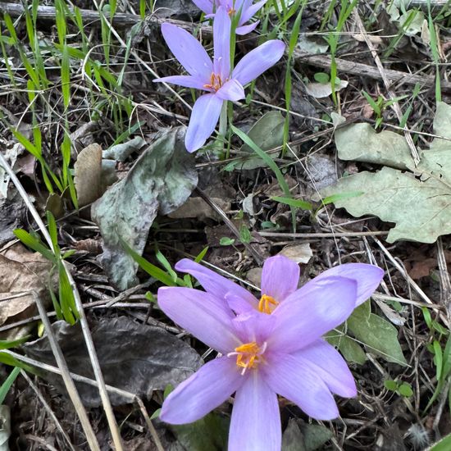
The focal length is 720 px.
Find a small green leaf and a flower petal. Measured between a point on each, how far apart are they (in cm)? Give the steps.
Small green leaf: pixel (376, 334), depth ≈ 26.2 cm
Flower petal: pixel (312, 312), depth ≈ 21.5 cm
Gap across the image ≈ 3.2 cm
Depth gap = 26.2 − 21.5 = 4.7 cm
Distance = √(gap across the image² + depth gap²) = √(3.2² + 4.7²) = 5.7 cm
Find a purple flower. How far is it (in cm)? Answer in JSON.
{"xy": [279, 283], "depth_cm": 23.7}
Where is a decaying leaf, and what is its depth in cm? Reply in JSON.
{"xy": [120, 357], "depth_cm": 25.5}
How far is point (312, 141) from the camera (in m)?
0.331
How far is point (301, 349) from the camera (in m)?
0.221
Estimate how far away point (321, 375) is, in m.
0.216
